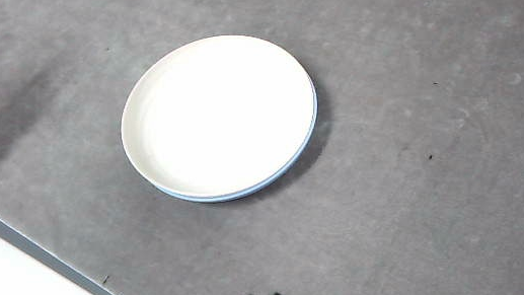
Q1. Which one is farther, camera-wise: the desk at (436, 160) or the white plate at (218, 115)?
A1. white plate

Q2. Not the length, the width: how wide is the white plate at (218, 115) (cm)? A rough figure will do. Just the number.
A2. 20

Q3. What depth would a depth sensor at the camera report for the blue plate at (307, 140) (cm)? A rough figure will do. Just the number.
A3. 44

